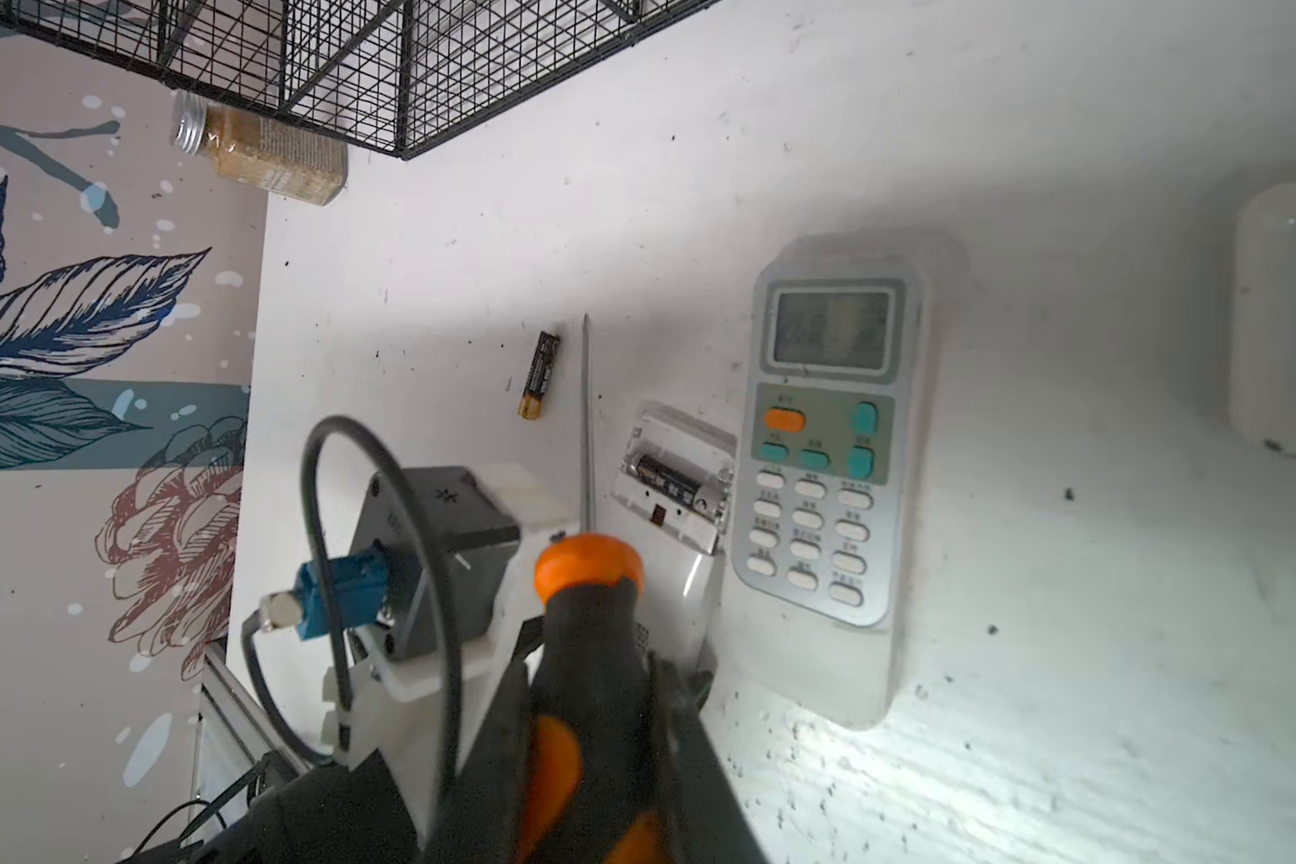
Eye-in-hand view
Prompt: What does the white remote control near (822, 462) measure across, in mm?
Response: 52

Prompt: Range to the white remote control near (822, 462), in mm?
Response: 181

